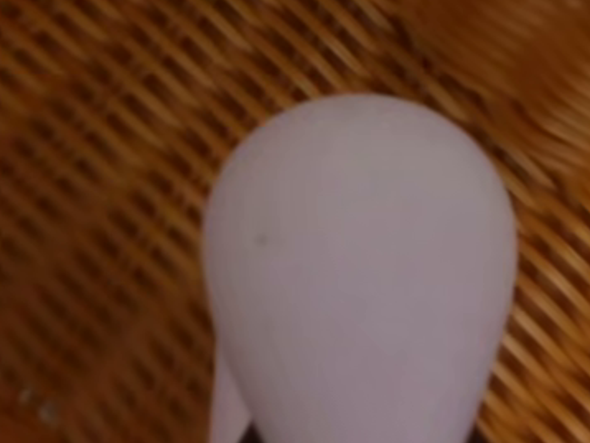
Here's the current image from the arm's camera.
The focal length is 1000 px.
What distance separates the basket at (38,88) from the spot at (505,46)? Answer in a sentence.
The direct distance between the basket at (38,88) and the spot at (505,46) works out to 9.7 centimetres.
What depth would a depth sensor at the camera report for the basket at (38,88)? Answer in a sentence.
Seen from the camera, the basket at (38,88) lies at a depth of 21.2 centimetres.
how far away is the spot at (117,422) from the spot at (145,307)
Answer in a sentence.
The 3D distance between the spot at (145,307) and the spot at (117,422) comes to 2.4 centimetres.
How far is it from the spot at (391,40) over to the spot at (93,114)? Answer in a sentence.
The direct distance between the spot at (391,40) and the spot at (93,114) works out to 6.5 centimetres.
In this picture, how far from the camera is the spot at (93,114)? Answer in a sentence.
The spot at (93,114) appears at a camera distance of 21.2 centimetres.
